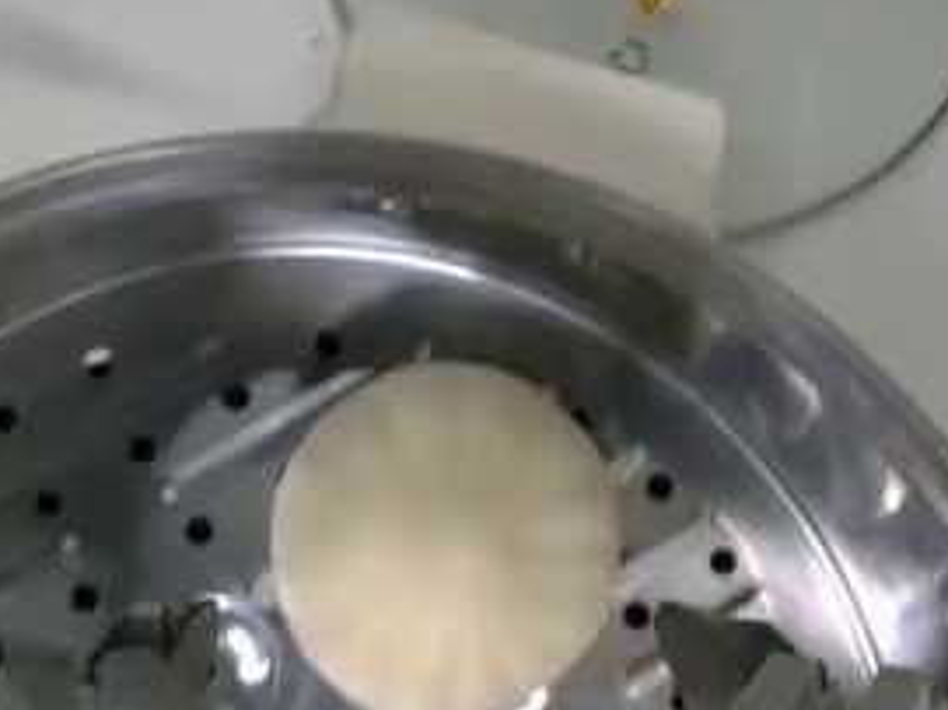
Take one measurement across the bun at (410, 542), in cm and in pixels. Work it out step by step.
Actual span ~ 7.2 cm
Edge pixels: (271, 542), (620, 542)
Span in the image = 620 - 271 = 349 px
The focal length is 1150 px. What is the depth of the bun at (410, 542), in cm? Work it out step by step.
Distance from the camera = focal length * actual span / span in the image = 1150 * 7.2 / 349 = 23.7 cm
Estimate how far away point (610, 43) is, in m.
0.445
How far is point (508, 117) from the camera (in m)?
0.235
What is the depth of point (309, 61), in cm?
44.5
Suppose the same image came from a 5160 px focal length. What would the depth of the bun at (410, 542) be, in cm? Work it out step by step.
Distance from the camera = focal length * actual span / span in the image = 5160 * 7.2 / 349 = 106.5 cm
